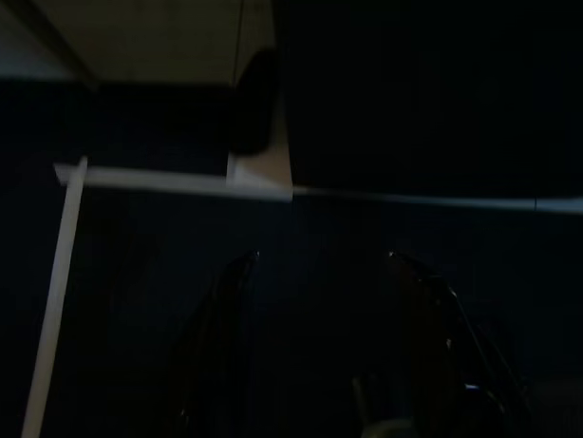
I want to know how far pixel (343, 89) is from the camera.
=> 339 mm
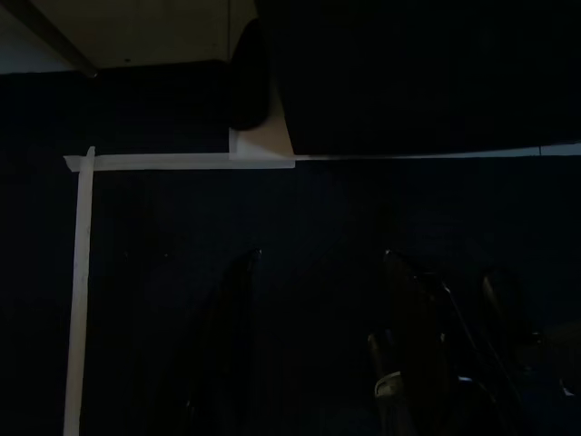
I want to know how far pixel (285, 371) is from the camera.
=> 628 mm
